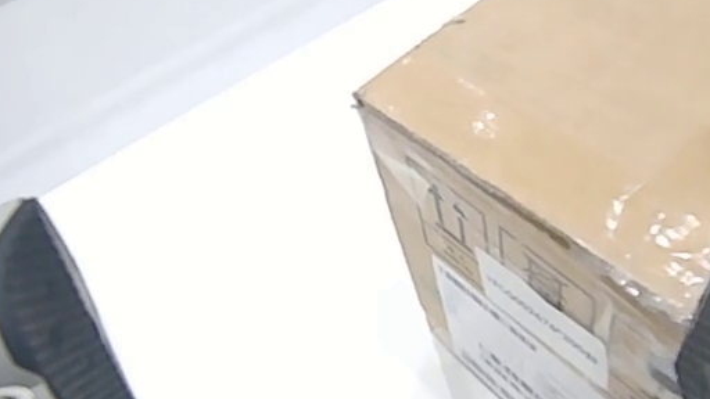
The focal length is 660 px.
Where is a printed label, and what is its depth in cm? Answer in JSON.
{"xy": [505, 286], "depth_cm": 20.3}
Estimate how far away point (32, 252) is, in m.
0.104
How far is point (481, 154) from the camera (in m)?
0.178
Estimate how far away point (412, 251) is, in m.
0.252
